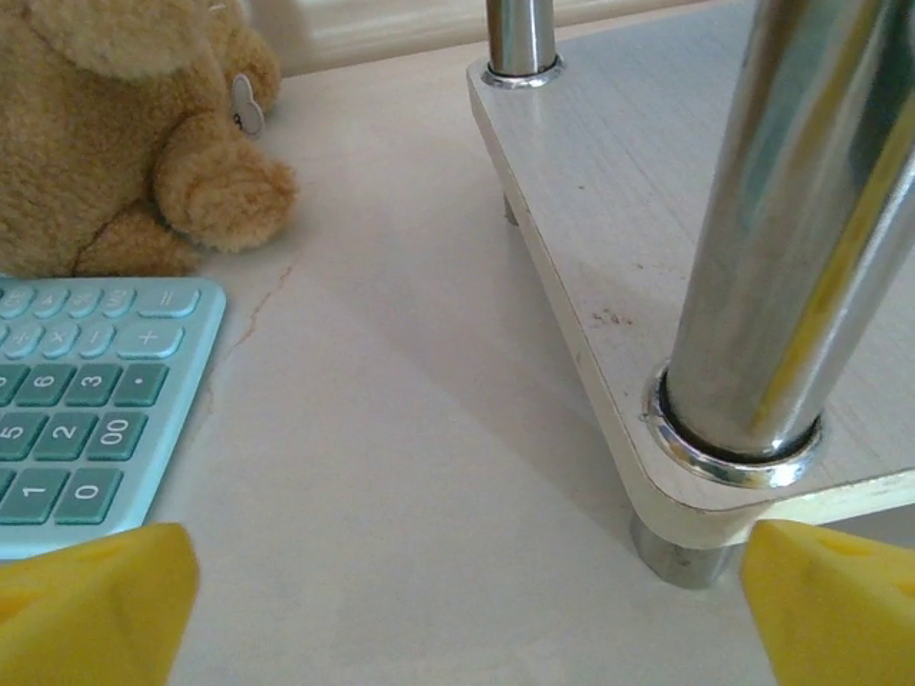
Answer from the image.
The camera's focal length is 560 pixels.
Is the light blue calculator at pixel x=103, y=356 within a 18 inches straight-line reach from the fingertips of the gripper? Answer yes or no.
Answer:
yes
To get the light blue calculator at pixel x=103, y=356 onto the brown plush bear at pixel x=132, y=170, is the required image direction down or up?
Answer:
up
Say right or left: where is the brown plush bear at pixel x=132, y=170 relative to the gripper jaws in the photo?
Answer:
left
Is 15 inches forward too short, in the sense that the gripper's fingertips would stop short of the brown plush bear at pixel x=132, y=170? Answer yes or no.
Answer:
no
